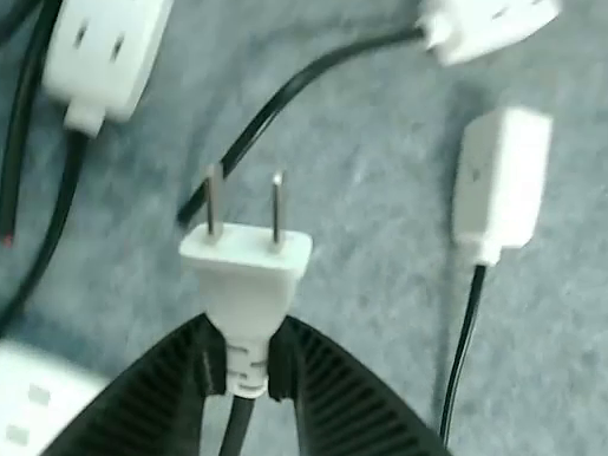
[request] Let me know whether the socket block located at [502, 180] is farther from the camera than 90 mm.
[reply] Yes
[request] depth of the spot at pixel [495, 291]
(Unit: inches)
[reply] The spot at pixel [495, 291] sits about 8.8 in away.
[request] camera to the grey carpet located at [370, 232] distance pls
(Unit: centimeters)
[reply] About 21.0 cm from the camera.
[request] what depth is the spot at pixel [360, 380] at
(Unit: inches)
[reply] I'd say 4.0 in.
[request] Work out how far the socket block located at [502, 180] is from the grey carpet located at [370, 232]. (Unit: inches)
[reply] Best guess: 2.0 in.
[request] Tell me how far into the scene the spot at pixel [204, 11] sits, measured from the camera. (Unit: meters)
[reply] It's 0.194 m away.
